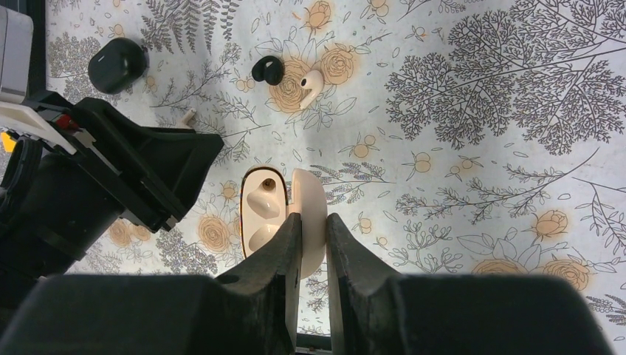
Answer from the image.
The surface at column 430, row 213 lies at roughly 243 mm from the camera.
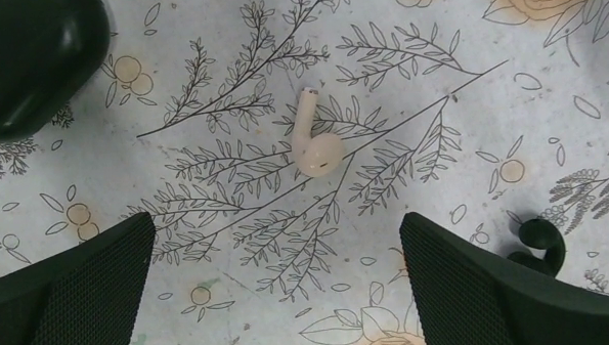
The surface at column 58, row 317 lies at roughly 83 mm from the camera.
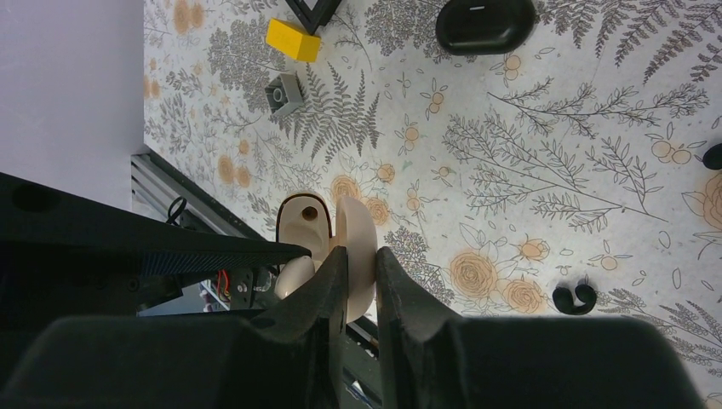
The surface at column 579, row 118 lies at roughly 237 mm from the camera.
